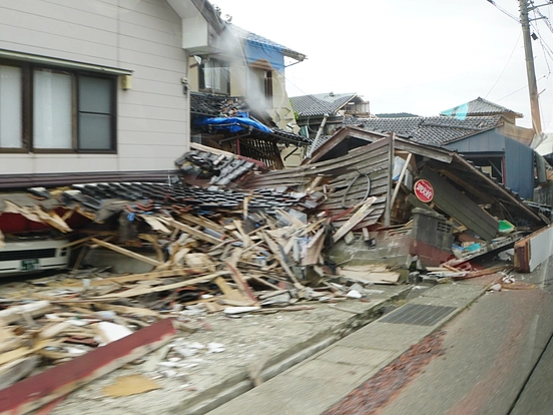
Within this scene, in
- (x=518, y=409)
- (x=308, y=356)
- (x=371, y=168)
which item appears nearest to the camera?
(x=518, y=409)

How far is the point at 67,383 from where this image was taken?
462 cm

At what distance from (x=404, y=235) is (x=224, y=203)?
3.57 metres

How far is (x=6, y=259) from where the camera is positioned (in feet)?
27.2

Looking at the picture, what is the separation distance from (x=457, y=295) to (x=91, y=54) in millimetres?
7914

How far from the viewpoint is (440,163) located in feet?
37.7

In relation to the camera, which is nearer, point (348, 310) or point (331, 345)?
point (331, 345)

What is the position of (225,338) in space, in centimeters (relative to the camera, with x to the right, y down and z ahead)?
(-61, 156, 637)

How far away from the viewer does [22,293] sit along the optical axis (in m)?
7.63

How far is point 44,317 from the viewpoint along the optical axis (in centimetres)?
610

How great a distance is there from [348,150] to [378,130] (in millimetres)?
1069

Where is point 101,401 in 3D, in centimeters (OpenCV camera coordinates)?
(-150, 166, 456)

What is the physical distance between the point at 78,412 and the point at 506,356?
12.7ft

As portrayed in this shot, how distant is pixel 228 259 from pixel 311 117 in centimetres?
851

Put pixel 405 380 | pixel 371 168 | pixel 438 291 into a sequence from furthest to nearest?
1. pixel 371 168
2. pixel 438 291
3. pixel 405 380

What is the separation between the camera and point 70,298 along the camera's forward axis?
691cm

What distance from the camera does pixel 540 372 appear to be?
4.04 meters

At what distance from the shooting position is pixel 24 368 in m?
4.70

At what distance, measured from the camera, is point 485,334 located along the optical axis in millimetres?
6154

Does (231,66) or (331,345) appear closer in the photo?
(331,345)

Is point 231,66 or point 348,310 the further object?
point 231,66

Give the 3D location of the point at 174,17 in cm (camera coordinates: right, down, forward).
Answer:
(-219, -409, 1147)

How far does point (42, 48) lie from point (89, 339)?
19.7 ft
